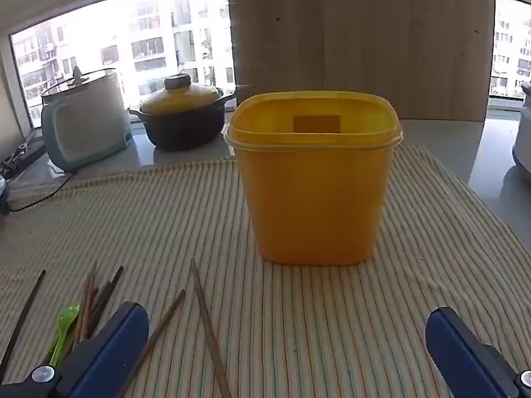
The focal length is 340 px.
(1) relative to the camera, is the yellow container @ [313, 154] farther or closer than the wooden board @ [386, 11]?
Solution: closer
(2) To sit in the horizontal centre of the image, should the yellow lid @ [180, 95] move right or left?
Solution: right
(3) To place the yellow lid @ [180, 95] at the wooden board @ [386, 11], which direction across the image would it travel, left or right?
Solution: right
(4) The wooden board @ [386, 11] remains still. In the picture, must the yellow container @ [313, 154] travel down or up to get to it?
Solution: up
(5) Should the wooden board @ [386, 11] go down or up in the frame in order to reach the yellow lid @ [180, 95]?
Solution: down
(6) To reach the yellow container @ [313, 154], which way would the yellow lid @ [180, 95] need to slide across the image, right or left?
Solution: right
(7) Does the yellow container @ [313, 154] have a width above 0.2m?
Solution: no
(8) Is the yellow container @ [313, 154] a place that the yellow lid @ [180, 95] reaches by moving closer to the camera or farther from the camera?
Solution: closer
